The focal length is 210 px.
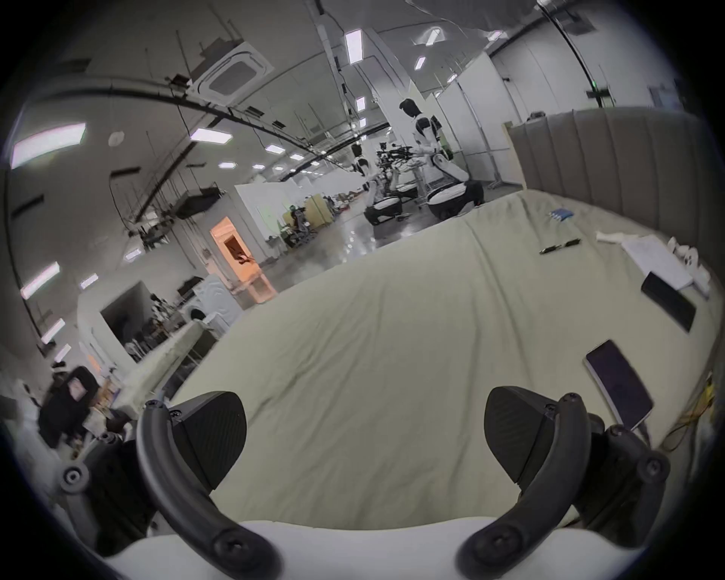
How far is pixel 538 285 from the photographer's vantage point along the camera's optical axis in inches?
14.58

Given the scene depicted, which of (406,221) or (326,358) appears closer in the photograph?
(326,358)

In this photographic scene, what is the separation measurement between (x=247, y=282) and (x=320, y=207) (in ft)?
12.524

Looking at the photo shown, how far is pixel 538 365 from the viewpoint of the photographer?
0.248 meters

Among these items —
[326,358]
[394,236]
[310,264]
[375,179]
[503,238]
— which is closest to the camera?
[326,358]

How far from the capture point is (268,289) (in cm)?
412.3

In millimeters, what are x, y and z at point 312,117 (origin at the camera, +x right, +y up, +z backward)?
(-1983, 6819, -6553)

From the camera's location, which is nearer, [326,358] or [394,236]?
[326,358]

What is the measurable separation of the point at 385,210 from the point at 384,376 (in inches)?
144.78

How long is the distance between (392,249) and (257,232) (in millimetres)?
7099

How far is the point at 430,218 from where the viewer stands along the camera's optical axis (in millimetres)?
2783

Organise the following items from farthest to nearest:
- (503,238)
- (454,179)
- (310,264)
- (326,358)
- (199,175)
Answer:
1. (199,175)
2. (310,264)
3. (454,179)
4. (503,238)
5. (326,358)

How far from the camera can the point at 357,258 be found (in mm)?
1120

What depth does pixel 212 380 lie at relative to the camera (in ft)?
2.280

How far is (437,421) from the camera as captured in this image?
0.267 metres

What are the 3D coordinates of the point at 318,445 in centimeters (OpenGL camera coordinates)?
(-7.7, -27.2, -30.8)

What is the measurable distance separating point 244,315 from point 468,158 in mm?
4245

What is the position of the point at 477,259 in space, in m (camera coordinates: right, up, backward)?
(0.342, 0.092, -0.577)

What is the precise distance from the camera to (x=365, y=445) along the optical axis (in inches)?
11.01

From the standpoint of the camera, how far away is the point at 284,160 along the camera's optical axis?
7291mm

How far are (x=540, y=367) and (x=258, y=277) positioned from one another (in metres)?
6.819

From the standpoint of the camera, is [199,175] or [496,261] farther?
[199,175]

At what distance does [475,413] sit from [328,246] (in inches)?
184.25
